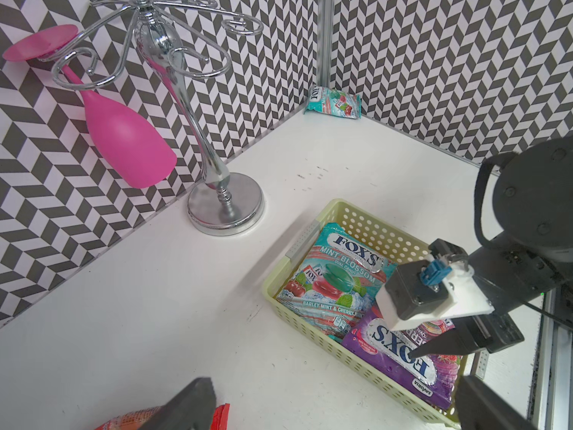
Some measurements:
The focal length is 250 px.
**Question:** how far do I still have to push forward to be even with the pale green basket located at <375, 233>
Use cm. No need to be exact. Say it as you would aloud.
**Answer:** Thirty-three centimetres.

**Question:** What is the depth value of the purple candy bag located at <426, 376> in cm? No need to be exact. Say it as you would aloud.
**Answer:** Thirty-two centimetres.

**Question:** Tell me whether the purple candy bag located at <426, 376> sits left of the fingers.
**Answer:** No.

